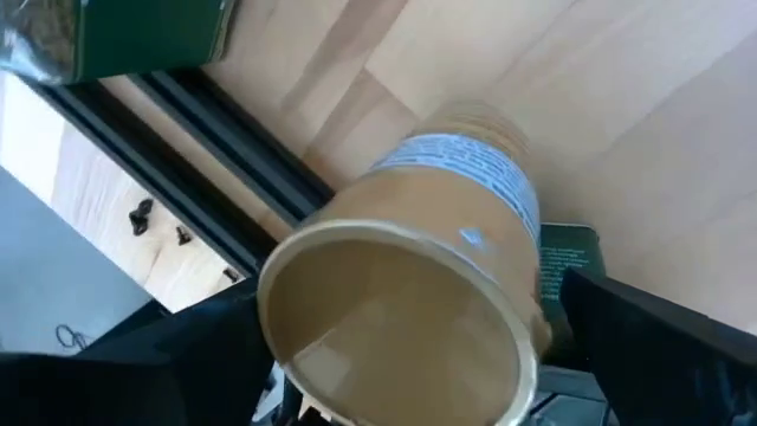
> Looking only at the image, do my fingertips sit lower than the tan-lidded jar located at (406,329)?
no
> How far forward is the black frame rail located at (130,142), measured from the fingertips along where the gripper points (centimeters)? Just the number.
12.0
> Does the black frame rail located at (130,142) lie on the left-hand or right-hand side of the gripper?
left
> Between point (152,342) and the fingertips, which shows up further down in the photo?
point (152,342)
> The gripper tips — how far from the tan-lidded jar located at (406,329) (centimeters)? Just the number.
1.9
